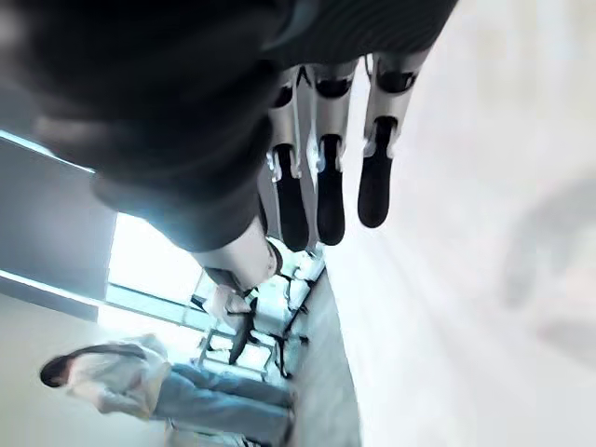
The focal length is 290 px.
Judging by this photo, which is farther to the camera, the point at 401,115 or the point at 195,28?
the point at 401,115

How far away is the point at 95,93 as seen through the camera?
6.9 centimetres

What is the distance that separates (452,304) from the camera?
9.20 inches

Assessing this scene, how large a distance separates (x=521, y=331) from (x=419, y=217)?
173mm

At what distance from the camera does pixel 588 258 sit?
0.161 m

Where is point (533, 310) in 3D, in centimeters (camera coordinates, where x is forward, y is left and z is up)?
(17.5, -14.8, -4.3)

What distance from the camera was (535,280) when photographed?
0.598 ft

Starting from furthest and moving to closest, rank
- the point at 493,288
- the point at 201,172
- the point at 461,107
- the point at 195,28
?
the point at 461,107 > the point at 493,288 > the point at 201,172 > the point at 195,28

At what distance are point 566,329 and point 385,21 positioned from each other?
0.179 metres

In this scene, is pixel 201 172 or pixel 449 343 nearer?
pixel 201 172

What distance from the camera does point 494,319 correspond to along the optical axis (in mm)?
195

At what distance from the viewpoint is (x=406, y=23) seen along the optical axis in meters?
0.073

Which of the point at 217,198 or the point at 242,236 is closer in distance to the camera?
the point at 217,198

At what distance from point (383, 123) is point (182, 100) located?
0.087 metres

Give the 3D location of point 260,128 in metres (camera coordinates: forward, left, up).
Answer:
(0.101, 0.008, 0.037)

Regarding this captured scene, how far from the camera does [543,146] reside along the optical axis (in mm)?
228

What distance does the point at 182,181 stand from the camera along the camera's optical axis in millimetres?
102

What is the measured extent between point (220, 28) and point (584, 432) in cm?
20.6

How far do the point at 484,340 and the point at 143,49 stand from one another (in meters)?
0.235

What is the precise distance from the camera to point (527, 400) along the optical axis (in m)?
0.154

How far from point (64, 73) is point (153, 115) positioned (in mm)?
19

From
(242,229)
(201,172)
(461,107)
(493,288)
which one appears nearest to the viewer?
(201,172)

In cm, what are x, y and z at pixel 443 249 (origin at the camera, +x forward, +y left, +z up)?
(27.0, -14.6, -1.0)
